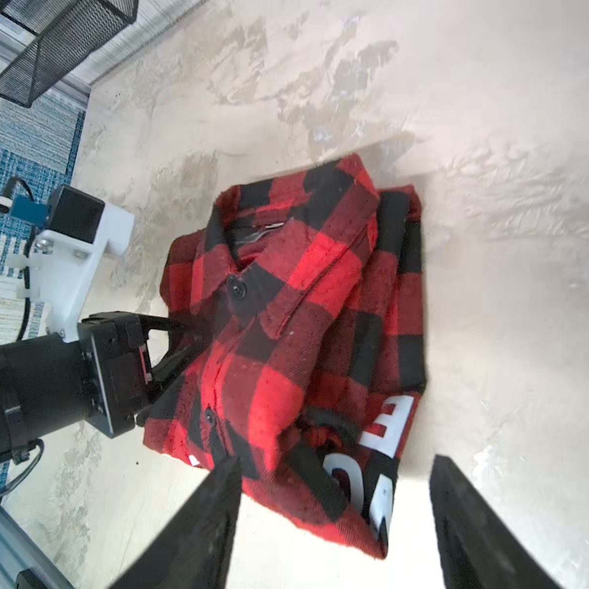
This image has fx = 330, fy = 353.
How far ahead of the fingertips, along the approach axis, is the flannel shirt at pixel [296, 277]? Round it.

approx. 10 cm

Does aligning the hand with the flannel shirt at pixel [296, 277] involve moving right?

nope

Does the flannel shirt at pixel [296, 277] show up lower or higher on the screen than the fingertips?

higher

